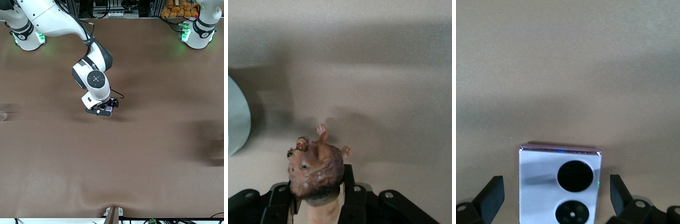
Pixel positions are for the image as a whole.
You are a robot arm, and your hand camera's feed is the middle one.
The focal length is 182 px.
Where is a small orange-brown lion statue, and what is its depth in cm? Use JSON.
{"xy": [314, 170], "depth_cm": 10.4}
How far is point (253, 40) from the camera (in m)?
0.168
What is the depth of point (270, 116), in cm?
19.4
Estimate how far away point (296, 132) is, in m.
0.196
